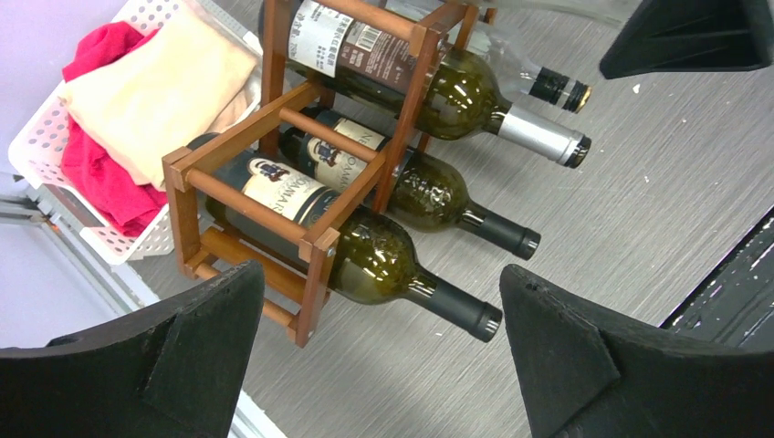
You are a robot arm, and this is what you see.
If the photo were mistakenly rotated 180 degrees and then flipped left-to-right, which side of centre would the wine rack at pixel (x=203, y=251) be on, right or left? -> left
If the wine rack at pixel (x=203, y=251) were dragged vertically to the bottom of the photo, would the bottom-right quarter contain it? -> no
